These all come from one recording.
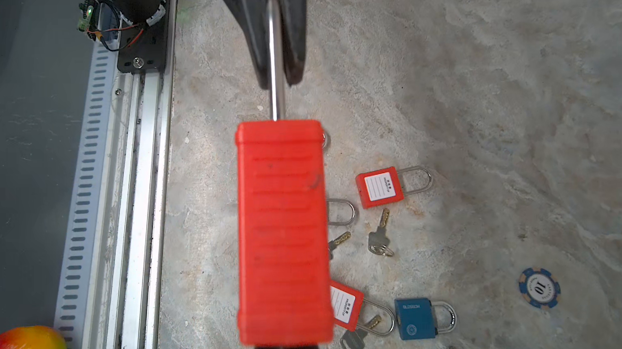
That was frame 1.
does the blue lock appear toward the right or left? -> right
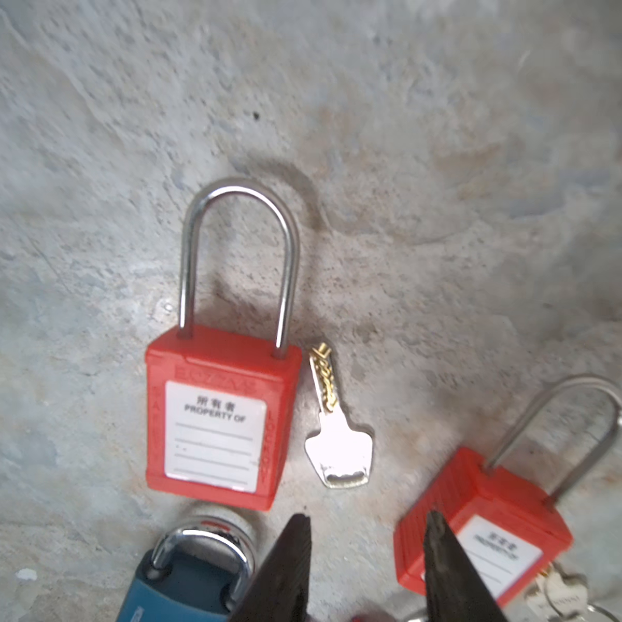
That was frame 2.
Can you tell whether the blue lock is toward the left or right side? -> left
